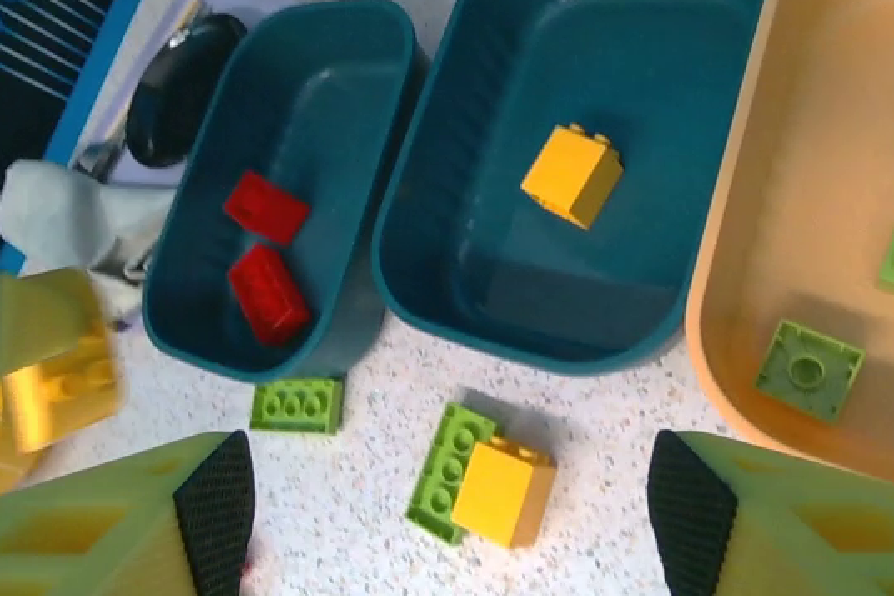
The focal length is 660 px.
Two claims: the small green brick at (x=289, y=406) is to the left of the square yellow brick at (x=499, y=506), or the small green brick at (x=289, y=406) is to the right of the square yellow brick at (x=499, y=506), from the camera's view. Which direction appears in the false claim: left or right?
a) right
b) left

a)

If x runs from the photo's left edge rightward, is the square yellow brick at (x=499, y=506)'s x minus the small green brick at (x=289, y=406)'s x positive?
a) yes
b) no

a)

